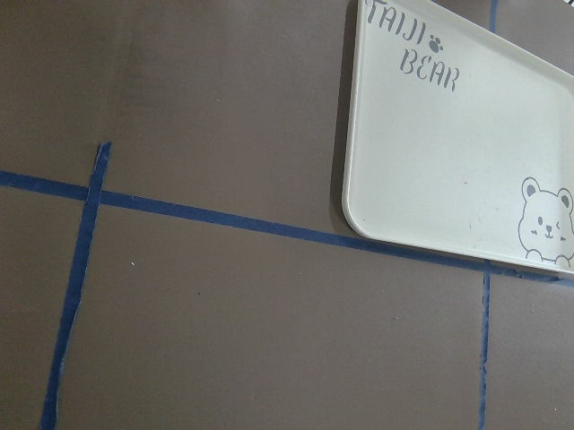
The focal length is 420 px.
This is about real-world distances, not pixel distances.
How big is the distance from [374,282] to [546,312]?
0.258m

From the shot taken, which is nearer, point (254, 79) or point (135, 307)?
point (135, 307)

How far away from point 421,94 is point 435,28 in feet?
0.278

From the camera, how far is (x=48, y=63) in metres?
0.287

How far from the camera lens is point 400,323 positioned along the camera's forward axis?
0.398 m

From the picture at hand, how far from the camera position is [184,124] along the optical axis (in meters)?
0.324

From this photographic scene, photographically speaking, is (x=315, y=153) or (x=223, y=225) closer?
(x=223, y=225)

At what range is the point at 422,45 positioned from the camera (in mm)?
446

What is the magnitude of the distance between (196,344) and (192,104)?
0.608 feet

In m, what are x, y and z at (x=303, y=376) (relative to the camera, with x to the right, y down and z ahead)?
(0.013, 0.133, 0.348)

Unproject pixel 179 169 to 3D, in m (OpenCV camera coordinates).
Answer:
(-0.082, -0.037, 0.319)

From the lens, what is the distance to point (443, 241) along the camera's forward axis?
16.88 inches

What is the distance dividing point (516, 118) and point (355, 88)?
0.783 feet

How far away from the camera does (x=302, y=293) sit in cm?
35.5

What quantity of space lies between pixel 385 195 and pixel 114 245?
0.804 ft

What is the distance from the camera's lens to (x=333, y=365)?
0.361 m

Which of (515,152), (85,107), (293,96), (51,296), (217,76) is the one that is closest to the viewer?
(51,296)

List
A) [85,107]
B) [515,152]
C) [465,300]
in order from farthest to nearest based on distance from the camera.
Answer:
[515,152] > [465,300] > [85,107]

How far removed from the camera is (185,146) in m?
0.323

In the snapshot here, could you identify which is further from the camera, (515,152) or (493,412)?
(515,152)

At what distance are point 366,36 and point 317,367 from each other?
0.317 m

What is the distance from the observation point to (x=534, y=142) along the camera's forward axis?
516 millimetres

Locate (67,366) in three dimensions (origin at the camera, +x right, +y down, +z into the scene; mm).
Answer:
(-145, 98, 274)
